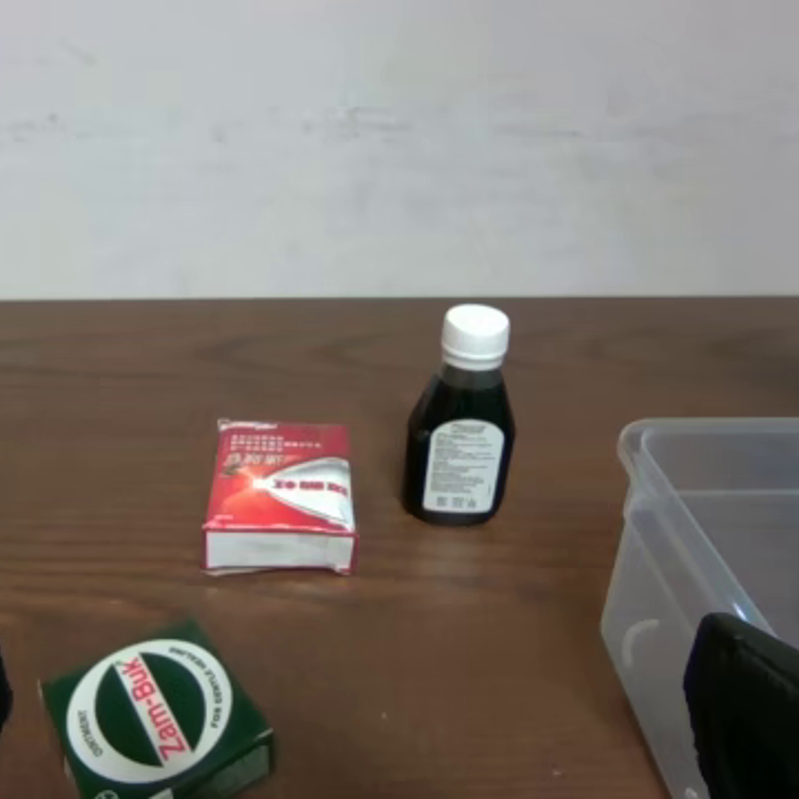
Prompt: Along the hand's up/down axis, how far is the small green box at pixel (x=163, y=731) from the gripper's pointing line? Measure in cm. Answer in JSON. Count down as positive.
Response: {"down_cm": 13}

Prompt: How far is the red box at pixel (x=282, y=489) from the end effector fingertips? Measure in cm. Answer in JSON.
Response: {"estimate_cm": 25}

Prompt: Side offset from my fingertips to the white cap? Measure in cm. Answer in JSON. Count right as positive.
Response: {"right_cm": 7}

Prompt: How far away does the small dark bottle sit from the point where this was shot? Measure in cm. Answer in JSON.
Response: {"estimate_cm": 34}

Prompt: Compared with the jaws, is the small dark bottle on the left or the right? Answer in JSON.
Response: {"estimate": "right"}

